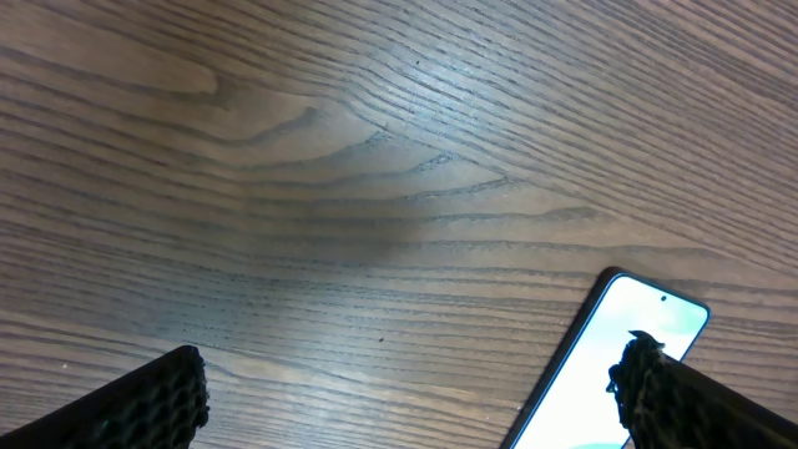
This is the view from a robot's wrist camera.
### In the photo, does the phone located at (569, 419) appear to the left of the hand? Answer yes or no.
no

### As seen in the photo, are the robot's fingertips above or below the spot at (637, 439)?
above

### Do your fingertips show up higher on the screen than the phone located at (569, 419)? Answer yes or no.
yes

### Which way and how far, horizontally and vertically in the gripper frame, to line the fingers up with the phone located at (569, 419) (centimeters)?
10.1 cm to the right, 13.8 cm down

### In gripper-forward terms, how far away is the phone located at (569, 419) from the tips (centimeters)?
9.5 cm

